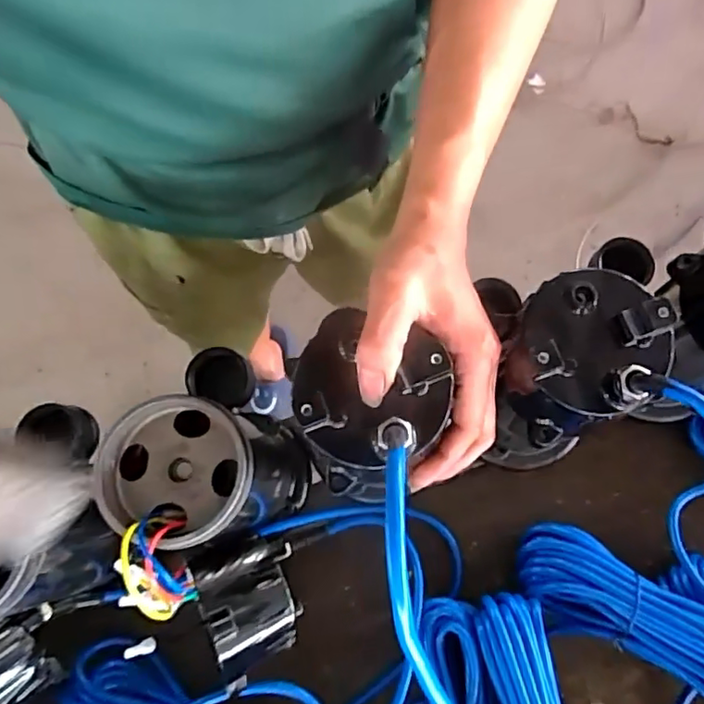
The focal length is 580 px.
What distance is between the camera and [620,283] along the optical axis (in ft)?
1.034

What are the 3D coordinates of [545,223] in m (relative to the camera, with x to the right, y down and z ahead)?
(0.499, -0.324, 1.443)

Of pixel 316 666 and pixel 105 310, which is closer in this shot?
pixel 316 666

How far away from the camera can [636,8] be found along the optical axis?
162.5 centimetres

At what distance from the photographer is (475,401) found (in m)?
0.316

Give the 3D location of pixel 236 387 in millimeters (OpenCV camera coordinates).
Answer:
(-97, 32, 523)

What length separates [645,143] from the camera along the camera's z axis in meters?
1.490

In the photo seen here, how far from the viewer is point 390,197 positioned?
0.588 meters

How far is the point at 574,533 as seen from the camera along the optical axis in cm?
47.2

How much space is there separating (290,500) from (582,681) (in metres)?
0.296

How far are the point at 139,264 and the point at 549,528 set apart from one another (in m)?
0.456

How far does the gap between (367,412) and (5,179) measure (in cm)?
138.0

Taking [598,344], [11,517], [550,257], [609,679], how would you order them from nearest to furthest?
[11,517] → [598,344] → [609,679] → [550,257]

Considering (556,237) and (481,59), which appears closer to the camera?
(481,59)

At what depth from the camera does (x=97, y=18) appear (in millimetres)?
282

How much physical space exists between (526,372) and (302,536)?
257 mm

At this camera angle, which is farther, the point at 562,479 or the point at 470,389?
the point at 562,479

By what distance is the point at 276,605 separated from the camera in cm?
42.0

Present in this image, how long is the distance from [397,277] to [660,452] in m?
0.361

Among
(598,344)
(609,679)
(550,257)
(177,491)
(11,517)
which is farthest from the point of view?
(550,257)

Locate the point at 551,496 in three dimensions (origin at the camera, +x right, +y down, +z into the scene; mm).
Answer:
(187, 134, 519)

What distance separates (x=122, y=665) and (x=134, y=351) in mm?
1084

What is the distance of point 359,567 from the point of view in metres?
0.527
